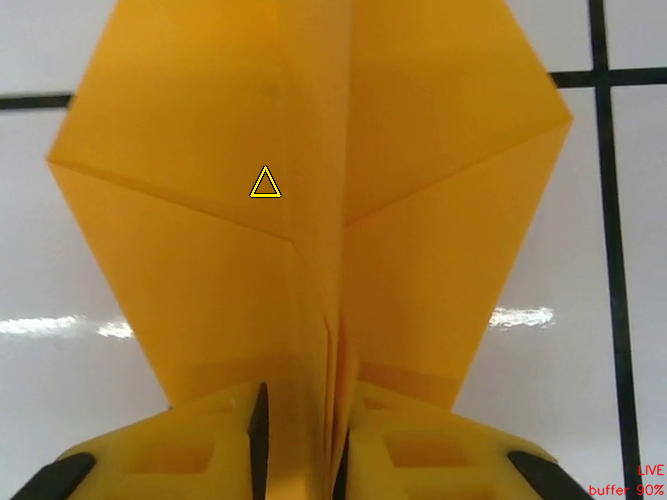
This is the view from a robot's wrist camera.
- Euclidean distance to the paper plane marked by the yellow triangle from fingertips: 4.7 centimeters
